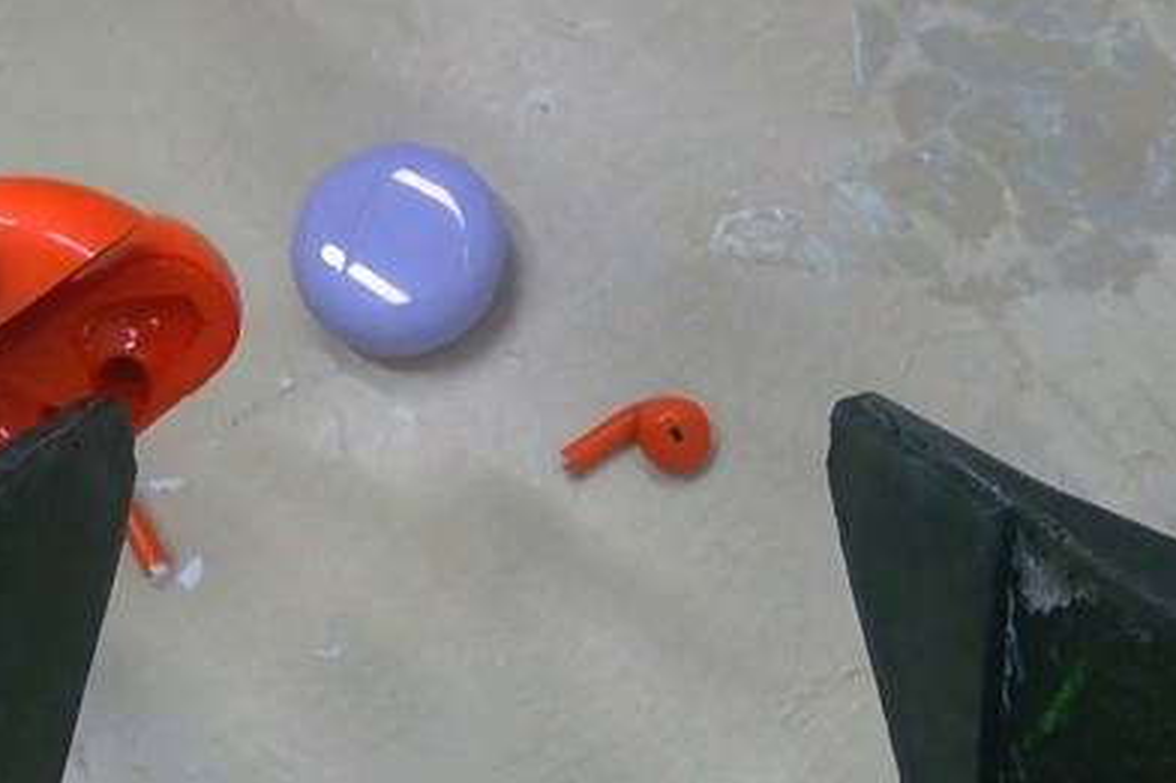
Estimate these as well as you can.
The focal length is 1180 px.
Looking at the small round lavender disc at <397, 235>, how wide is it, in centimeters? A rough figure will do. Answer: 5 centimeters.
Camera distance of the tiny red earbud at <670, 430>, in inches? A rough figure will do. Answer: 10 inches.
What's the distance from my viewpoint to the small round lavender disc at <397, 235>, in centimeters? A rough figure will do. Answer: 26 centimeters.
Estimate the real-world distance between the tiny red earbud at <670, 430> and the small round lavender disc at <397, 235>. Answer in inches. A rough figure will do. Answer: 3 inches.
